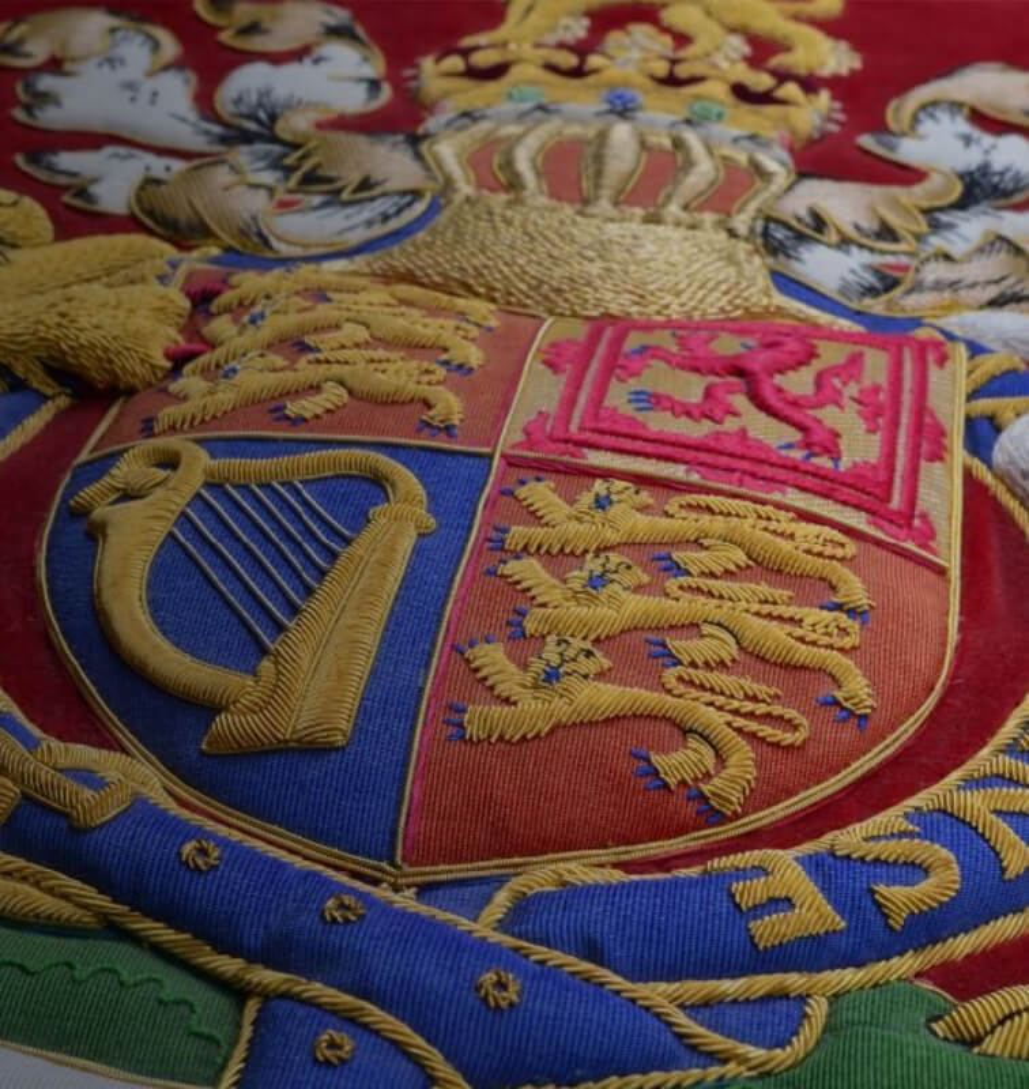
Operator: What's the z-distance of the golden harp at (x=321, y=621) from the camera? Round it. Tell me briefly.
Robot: The distance between the lens and the golden harp at (x=321, y=621) is 0.43 m.
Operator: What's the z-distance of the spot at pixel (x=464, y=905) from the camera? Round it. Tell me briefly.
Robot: The distance between the lens and the spot at pixel (x=464, y=905) is 0.40 m.
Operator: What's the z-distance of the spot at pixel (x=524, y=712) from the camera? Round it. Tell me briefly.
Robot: The distance between the lens and the spot at pixel (x=524, y=712) is 0.42 m.
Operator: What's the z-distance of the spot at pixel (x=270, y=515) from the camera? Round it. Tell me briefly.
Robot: The distance between the lens and the spot at pixel (x=270, y=515) is 0.46 m.
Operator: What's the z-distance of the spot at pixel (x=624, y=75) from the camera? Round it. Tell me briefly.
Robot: The distance between the lens and the spot at pixel (x=624, y=75) is 0.65 m.
